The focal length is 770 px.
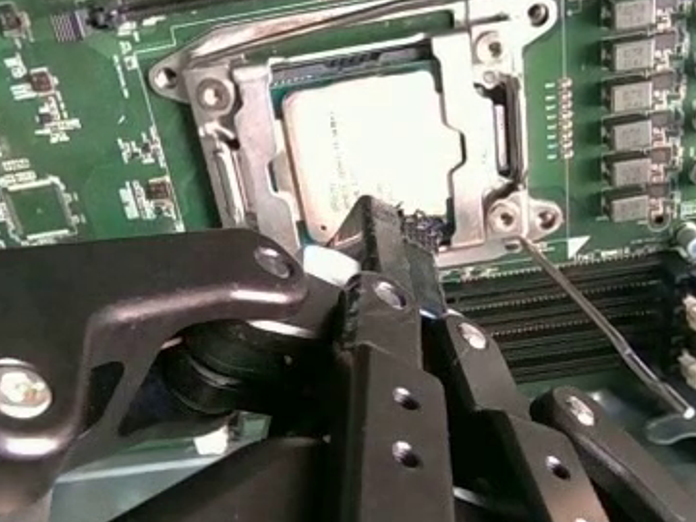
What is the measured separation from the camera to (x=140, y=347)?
9.5 cm

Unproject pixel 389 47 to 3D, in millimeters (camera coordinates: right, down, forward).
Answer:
(10, -53, 192)

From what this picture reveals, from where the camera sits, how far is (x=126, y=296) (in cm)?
9.2

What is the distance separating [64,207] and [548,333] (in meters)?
0.15

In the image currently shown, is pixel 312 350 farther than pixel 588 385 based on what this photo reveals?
No

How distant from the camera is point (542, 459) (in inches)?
3.78

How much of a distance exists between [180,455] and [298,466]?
0.554 feet

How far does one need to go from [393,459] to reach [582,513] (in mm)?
24

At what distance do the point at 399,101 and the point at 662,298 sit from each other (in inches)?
3.92

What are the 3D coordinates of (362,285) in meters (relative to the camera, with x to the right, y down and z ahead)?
(0.002, 0.004, 0.128)

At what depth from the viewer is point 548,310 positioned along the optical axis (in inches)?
9.06

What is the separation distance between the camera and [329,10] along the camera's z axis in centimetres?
18.9

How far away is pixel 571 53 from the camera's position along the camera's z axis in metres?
0.20

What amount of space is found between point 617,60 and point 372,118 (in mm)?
62

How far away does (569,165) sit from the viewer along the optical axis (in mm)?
210

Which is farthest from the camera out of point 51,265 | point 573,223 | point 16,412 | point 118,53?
point 573,223

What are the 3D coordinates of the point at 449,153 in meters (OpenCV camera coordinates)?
(0.026, -0.028, 0.201)

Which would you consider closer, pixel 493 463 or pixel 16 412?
pixel 16 412

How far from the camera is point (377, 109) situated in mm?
194

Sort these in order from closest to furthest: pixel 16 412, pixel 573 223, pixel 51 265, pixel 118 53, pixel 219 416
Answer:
pixel 16 412
pixel 51 265
pixel 219 416
pixel 118 53
pixel 573 223

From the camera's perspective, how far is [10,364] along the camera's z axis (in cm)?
7.4

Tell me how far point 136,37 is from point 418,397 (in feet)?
0.44

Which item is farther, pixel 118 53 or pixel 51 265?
pixel 118 53
